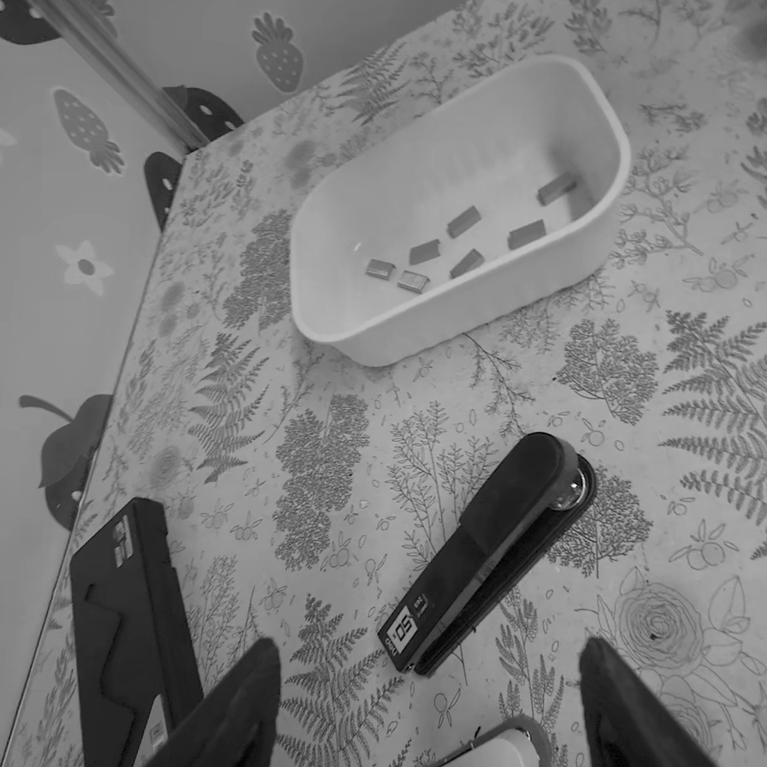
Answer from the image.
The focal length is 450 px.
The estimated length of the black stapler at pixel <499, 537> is 5.8 inches.
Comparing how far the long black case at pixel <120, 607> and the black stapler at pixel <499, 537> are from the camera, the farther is the long black case.
